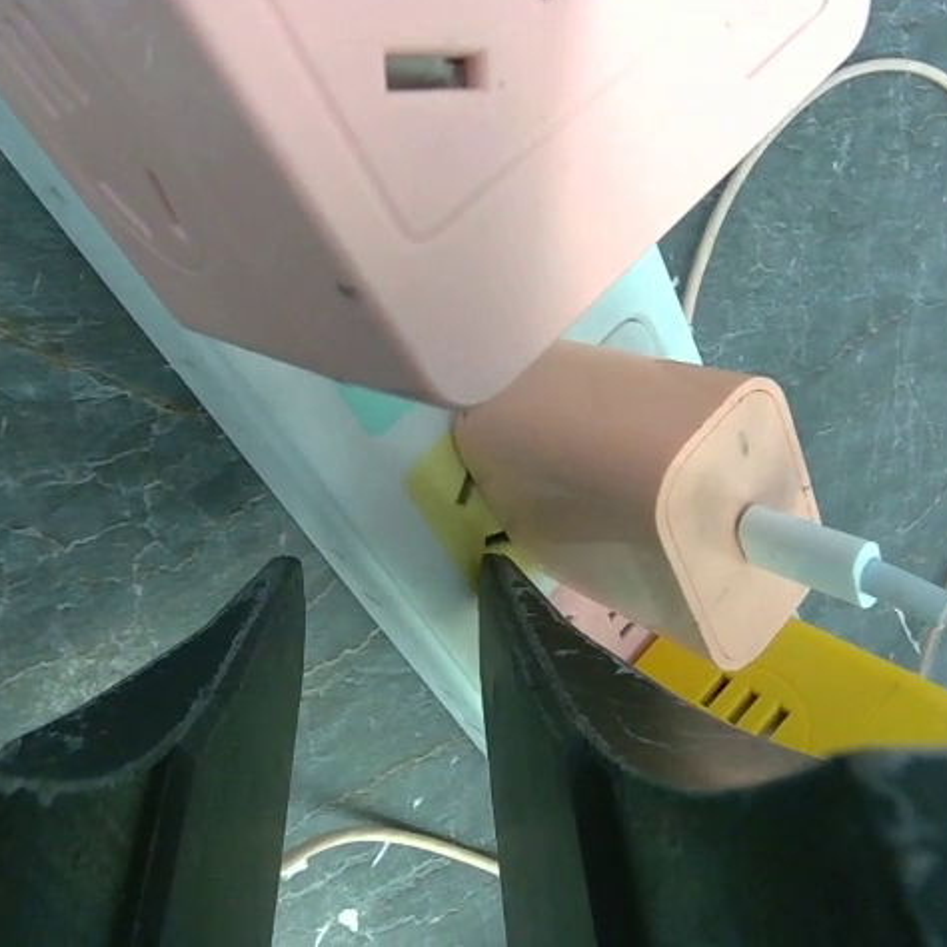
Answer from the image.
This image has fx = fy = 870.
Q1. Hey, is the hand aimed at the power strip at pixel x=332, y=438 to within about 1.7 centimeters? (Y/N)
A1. N

